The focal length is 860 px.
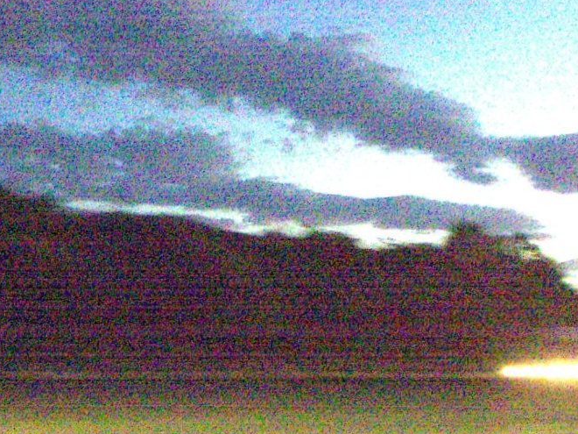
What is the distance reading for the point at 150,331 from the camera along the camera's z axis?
40508 millimetres

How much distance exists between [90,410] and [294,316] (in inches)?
1385

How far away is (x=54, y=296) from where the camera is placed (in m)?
36.7

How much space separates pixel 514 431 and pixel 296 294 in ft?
107

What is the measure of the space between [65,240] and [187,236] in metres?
6.08

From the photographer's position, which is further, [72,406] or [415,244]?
[415,244]

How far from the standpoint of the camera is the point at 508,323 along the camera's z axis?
191 feet

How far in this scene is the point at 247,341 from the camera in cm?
4325

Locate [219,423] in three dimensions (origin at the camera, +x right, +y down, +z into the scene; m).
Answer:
(-0.91, 2.64, 11.43)

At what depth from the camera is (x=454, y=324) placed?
5381cm

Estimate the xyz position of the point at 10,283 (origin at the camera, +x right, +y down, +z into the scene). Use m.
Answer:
(-11.89, 2.58, 35.64)

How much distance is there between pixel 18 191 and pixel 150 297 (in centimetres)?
906

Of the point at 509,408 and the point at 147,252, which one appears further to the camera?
the point at 147,252

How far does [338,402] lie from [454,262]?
55.5m

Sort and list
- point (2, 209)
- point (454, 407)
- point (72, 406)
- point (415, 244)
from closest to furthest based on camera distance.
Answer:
point (72, 406)
point (454, 407)
point (2, 209)
point (415, 244)

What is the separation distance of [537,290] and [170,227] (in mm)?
29317

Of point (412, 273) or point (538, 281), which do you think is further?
point (538, 281)

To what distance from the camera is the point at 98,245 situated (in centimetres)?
4034

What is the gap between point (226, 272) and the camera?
42.6 metres

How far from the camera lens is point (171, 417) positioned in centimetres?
1092

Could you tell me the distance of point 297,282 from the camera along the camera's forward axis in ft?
159

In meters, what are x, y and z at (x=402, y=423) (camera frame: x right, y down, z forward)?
(1.73, 3.07, 13.73)

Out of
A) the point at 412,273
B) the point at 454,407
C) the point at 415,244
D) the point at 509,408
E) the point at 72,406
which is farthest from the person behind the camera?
the point at 415,244
